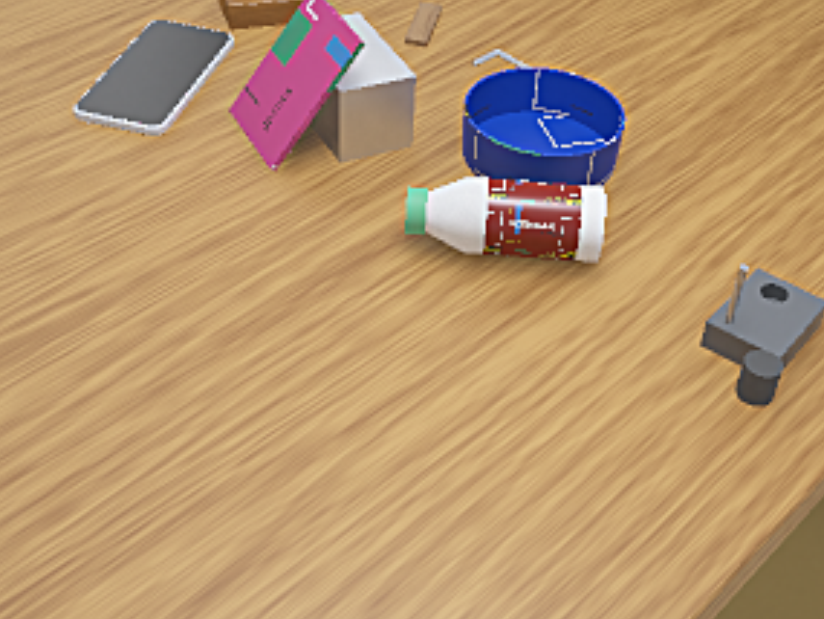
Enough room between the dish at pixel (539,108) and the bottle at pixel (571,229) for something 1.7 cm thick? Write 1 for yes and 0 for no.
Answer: 1
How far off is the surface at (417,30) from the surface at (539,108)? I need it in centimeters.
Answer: 14.3
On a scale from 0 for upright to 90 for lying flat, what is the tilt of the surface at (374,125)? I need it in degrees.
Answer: 0
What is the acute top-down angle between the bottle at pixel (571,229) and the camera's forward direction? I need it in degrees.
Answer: 89
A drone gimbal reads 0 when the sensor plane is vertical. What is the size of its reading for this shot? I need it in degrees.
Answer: 41
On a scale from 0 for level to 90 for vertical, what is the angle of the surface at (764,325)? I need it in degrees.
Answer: 0
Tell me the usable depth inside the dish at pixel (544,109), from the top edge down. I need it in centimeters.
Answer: 3.6
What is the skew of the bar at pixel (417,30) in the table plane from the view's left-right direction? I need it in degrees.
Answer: 78
